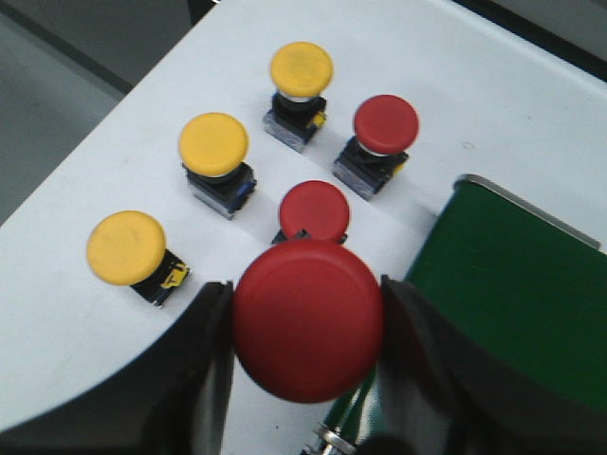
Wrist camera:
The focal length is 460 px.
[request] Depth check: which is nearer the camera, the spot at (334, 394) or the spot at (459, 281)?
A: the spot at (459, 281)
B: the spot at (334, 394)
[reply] B
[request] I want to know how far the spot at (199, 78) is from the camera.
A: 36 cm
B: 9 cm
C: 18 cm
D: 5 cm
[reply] A
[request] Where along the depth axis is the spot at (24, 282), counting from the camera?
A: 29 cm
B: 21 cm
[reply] A
